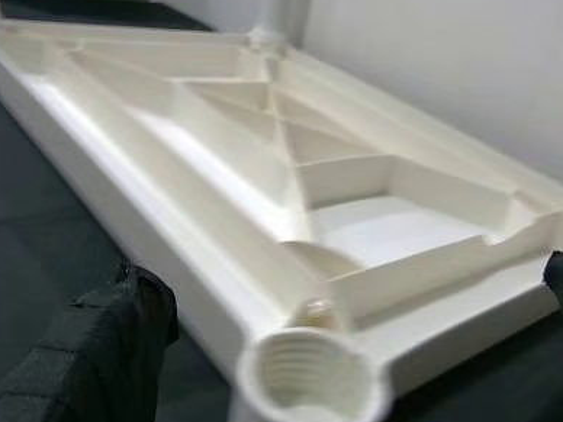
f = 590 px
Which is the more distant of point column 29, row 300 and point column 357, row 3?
point column 357, row 3
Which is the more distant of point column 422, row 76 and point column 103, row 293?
point column 422, row 76
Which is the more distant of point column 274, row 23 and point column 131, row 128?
point column 274, row 23
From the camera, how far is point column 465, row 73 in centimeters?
57.1 centimeters
